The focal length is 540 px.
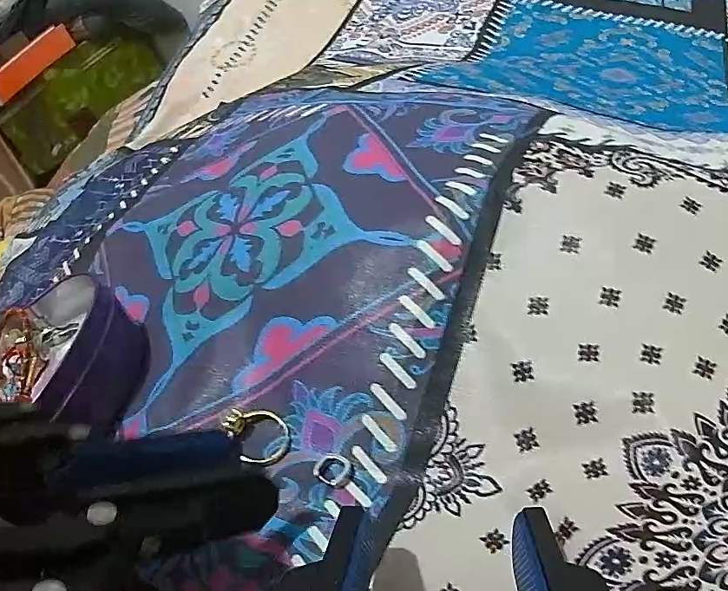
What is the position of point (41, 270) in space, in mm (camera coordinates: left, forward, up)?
(198, 287, 24)

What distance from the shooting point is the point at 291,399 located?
174 mm

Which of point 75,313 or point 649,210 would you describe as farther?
point 75,313

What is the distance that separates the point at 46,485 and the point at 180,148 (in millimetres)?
243

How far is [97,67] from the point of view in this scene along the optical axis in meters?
1.428

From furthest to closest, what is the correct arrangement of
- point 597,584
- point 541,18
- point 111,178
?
point 541,18, point 111,178, point 597,584

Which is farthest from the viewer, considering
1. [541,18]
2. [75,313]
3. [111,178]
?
[541,18]

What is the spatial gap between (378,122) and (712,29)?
398 millimetres

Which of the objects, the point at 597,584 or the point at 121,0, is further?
the point at 121,0

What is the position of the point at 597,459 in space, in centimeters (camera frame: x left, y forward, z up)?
(-6.3, 13.1, -4.4)

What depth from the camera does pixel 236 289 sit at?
20.4 centimetres

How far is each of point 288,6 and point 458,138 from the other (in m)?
0.482

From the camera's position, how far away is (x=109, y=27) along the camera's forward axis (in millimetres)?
1413

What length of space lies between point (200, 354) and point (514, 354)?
0.377 feet

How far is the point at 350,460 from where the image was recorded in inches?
6.17

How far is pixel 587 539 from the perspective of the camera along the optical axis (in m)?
0.109

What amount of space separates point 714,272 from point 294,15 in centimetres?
57.5

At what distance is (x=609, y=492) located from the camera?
0.120 meters

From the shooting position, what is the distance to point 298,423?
169 mm

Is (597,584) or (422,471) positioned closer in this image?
(597,584)

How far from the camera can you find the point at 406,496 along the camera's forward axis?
0.145 meters

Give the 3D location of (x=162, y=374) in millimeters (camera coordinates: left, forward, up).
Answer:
(79, 197, -28)

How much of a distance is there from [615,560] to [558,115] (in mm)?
197
